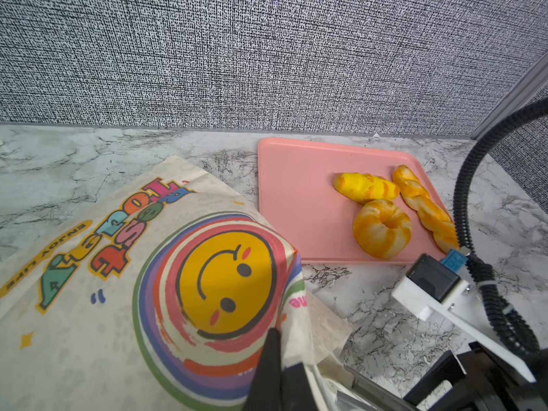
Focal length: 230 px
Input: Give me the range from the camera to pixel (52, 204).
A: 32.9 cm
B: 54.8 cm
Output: A: 32.9 cm
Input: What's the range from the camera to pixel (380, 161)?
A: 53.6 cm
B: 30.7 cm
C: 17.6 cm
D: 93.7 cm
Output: A: 53.6 cm
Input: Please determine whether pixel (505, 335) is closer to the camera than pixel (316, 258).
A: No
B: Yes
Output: B: Yes
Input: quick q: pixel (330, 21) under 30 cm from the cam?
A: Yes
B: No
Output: B: No
